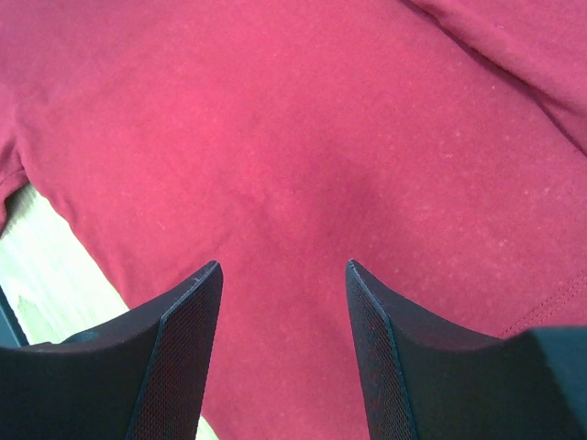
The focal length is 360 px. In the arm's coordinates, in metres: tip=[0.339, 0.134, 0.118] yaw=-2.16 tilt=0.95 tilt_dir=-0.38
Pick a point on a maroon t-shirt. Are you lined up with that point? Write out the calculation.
Maroon t-shirt: pixel (288, 139)
Spot straight below the gripper: (328, 258)
Offset right in the picture ≈ -0.028 m
Offset up in the picture ≈ 0.085 m
Picture right, in the arm's axes = (cos(yaw), sin(yaw)) = (cos(-2.16), sin(-2.16)) = (-0.556, -0.831)
Picture up, in the arm's axes = (-sin(yaw), cos(yaw)) = (0.831, -0.556)
Move = offset right · picture right + offset up · picture up = -0.028 · (-0.556, -0.831) + 0.085 · (0.831, -0.556) = (0.086, -0.024) m
New position = tip + move = (0.339, 0.134) + (0.086, -0.024) = (0.425, 0.110) m
Distance to move = √(0.086² + (-0.024)²) = 0.089 m
Lined up (within 0.02 m)? 0.089 ≥ 0.02, so no
